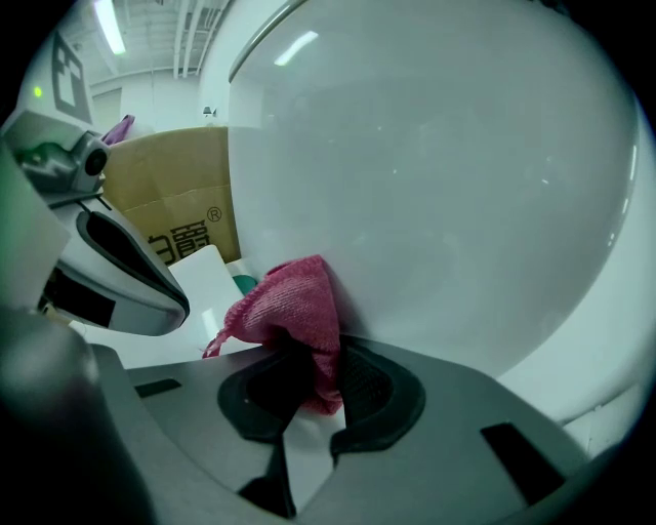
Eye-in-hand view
Operator: What distance separates the spot at pixel (213, 287) from the toilet seen at (441, 174) in centimetres?
Robot: roughly 25.1 centimetres
Operator: What's the distance to the toilet seen at (441, 174) from the camera position in centimetres?
Robot: Approximately 4.0 centimetres.
Operator: If I'm looking through this camera, how far away is the folded pink cloth seen at (291, 304) in centimetres?
Robot: Around 8.7 centimetres.
Operator: Estimate the camera's range to the spot at pixel (309, 151). Answer in centimetres.
Robot: It's 7.6 centimetres away.
Operator: Give me the depth of the spot at pixel (189, 247). Answer in centimetres.
Robot: 28.5 centimetres.
Operator: Which of the two, the spot at pixel (249, 177) or the spot at pixel (414, 239), is further from the camera?
Robot: That's the spot at pixel (249, 177).
Operator: What distance is the spot at pixel (213, 287) from the camera at in centimetres?
Robot: It's about 18.5 centimetres away.
